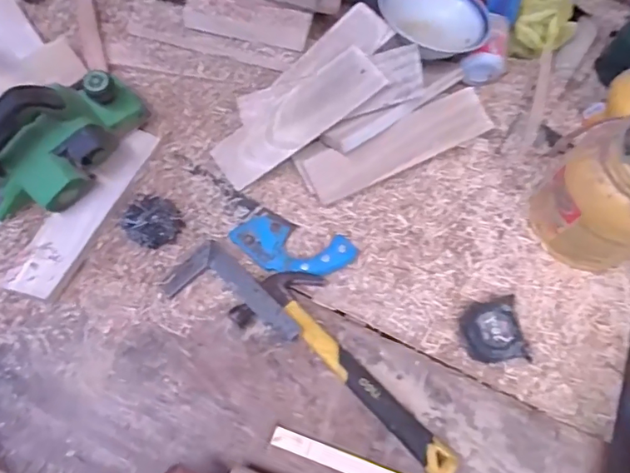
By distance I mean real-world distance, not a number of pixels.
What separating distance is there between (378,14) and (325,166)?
0.227m

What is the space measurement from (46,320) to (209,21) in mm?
497

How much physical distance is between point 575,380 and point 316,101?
52.7 centimetres

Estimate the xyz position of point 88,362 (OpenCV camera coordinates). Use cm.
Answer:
(-29.5, 16.4, 65.4)

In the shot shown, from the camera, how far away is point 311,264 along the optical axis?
2.359 feet

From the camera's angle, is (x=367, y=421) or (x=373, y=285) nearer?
(x=367, y=421)

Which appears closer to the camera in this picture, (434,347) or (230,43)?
(434,347)

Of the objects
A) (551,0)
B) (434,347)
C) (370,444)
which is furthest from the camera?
(551,0)

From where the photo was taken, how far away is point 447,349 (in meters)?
0.693

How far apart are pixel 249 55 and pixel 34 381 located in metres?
0.556

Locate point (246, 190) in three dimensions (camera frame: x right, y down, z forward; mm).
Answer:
(-103, -70, 756)

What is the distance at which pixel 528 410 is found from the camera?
65.9 cm

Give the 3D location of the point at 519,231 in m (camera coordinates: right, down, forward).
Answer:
(0.302, -0.008, 0.740)

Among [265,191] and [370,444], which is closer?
[370,444]

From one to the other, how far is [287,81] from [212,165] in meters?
0.172

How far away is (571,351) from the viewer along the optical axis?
71.0 cm

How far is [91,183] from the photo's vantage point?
0.733m

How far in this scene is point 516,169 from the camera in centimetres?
76.7

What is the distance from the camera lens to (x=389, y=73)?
0.713 metres

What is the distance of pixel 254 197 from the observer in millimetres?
760

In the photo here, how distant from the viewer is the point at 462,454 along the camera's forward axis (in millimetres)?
627

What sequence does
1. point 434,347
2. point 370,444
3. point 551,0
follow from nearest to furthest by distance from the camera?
point 370,444 < point 434,347 < point 551,0

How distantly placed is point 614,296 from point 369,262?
0.356m
